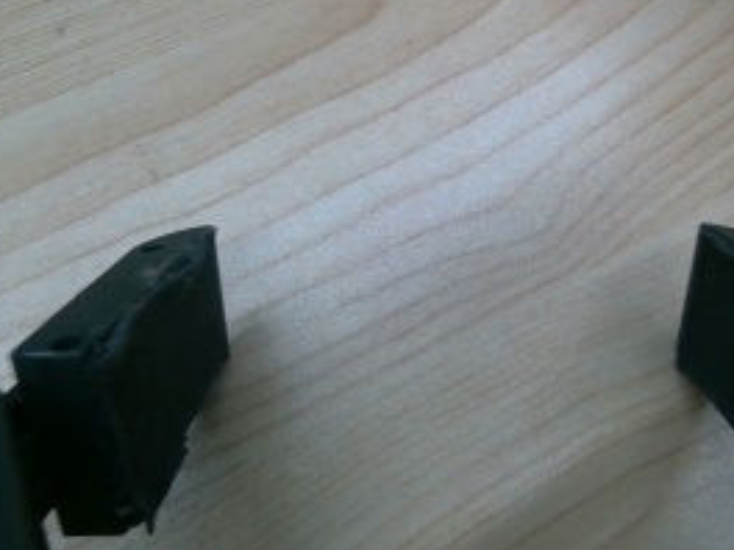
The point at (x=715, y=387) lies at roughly 81mm from the camera.
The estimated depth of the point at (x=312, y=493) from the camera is 92mm.
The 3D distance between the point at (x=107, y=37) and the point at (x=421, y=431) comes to 106mm.
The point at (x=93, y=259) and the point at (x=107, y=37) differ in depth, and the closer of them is the point at (x=93, y=259).
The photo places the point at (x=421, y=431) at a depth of 95mm.
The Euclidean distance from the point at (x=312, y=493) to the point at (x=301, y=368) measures 20mm.
